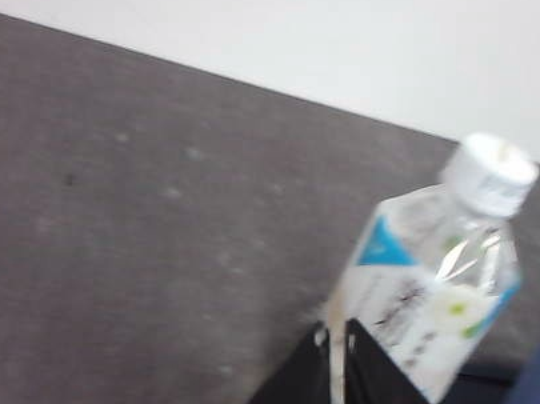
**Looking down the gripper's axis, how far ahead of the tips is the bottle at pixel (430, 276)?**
0.09m.

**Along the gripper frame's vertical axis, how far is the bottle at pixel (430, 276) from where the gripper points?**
0.03m down.

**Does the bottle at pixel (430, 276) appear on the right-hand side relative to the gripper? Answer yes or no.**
Yes.

